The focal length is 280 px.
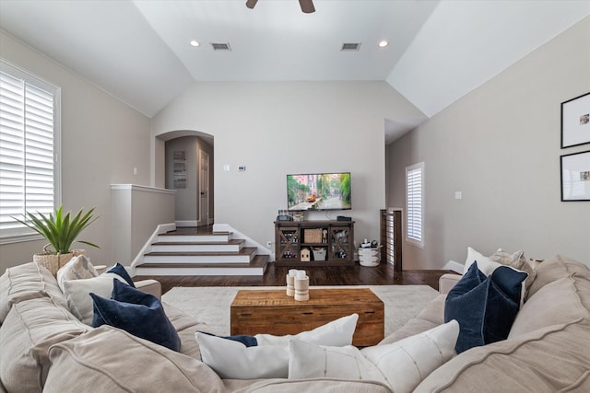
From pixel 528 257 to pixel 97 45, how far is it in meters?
5.91

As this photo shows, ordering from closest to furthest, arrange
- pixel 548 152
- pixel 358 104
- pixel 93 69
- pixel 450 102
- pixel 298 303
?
1. pixel 298 303
2. pixel 548 152
3. pixel 93 69
4. pixel 450 102
5. pixel 358 104

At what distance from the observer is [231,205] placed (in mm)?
5602

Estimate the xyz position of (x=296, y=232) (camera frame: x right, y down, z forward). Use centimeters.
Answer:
(3, 67, 512)

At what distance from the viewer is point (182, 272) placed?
4.60 meters

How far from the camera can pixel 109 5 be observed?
3271 millimetres

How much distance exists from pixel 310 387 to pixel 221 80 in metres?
5.87

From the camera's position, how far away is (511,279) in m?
1.24

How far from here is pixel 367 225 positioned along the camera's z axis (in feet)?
18.1

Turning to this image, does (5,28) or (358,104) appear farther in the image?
(358,104)

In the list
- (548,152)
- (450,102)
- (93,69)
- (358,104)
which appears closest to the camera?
(548,152)

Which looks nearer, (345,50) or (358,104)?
(345,50)

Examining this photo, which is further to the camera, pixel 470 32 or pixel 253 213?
pixel 253 213

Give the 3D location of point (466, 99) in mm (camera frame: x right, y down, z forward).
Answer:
(2619, -1482, 4238)

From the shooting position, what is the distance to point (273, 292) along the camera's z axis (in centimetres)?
242

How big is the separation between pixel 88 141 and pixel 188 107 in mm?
2059

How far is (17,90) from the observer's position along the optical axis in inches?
120

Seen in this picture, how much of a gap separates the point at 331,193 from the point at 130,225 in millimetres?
3527

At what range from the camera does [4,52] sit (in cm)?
292

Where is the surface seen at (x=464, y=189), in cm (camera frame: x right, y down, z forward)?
(264, -11, 431)

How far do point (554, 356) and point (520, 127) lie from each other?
3.57 metres

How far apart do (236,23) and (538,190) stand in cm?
425

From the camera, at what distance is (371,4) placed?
3461 millimetres
